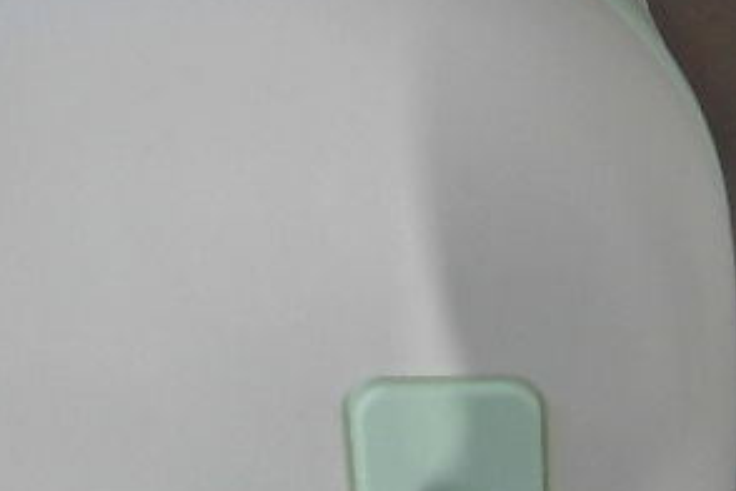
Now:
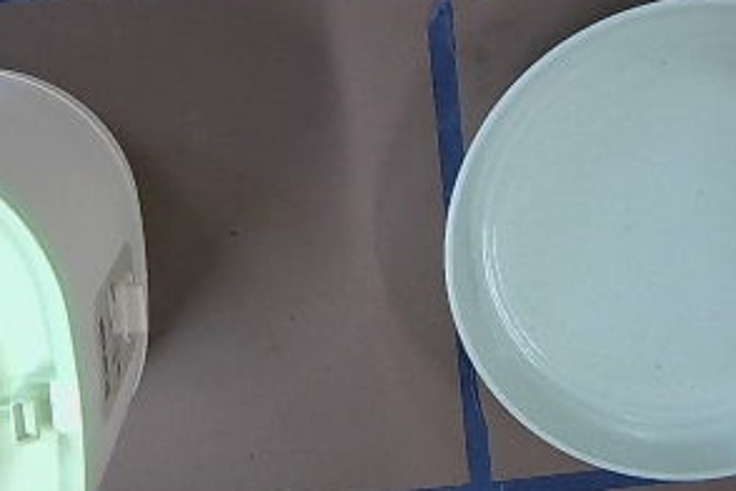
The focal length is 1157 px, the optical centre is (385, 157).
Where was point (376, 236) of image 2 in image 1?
out of view
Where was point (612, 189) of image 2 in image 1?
out of view
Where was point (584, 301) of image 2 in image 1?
out of view
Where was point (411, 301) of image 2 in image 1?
out of view
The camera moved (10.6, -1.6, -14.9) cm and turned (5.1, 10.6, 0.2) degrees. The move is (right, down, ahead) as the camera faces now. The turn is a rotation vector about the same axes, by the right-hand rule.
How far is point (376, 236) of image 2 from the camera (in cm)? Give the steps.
In image 1: out of view, so can't triangulate
Depth by eye ~ 47.8 cm
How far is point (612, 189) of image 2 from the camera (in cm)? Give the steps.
In image 1: out of view, so can't triangulate
Depth by eye ~ 46.6 cm
